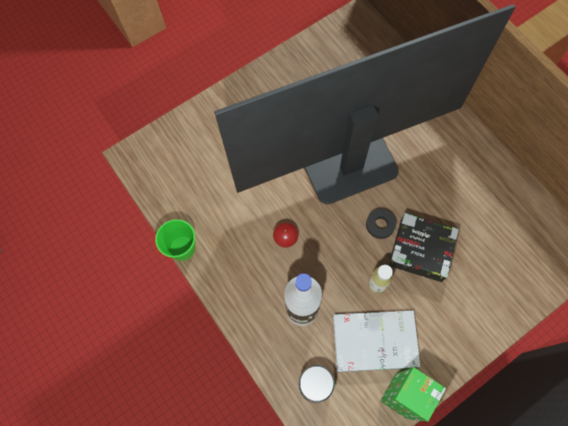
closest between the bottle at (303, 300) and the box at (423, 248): The bottle
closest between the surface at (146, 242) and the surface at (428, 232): The surface at (428, 232)
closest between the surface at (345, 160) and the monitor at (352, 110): The monitor at (352, 110)
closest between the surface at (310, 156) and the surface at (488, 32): The surface at (488, 32)
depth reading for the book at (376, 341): 1.23 metres
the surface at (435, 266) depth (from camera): 1.26 metres
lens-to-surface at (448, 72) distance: 1.15 metres
